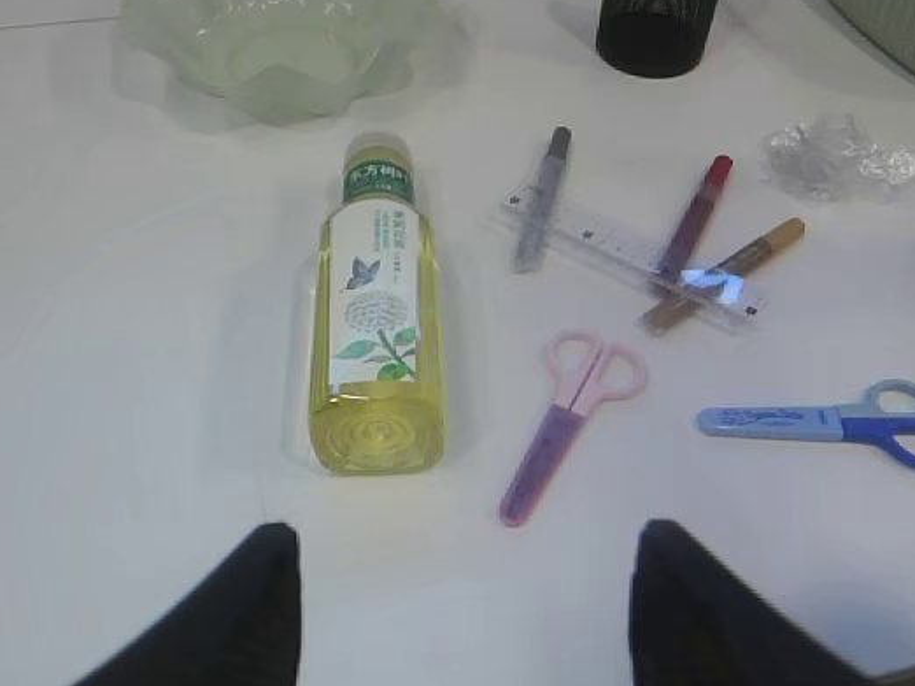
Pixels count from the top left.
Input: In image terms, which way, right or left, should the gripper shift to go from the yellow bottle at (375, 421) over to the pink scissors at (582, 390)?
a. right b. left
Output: a
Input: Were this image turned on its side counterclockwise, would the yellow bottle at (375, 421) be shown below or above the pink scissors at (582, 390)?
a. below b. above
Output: a
